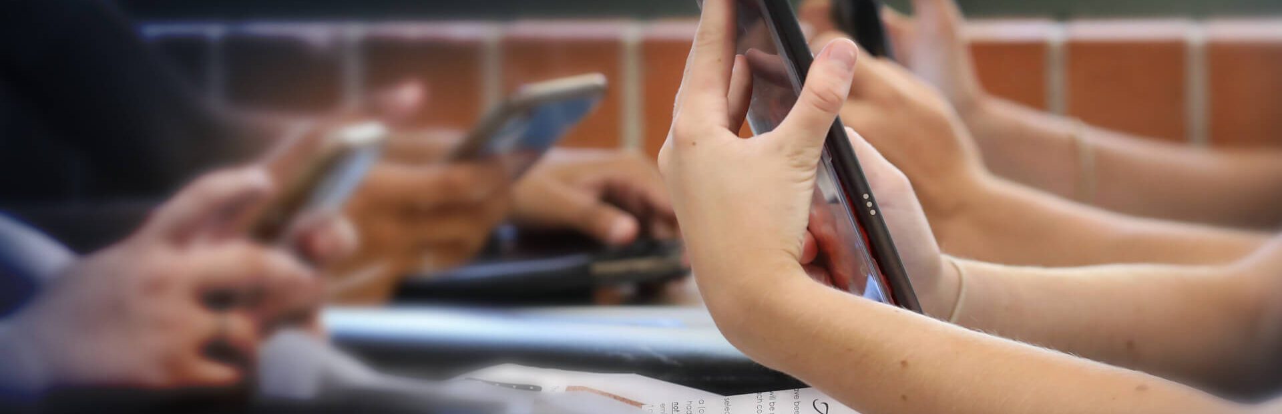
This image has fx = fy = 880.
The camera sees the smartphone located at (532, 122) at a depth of 26.0 inches.
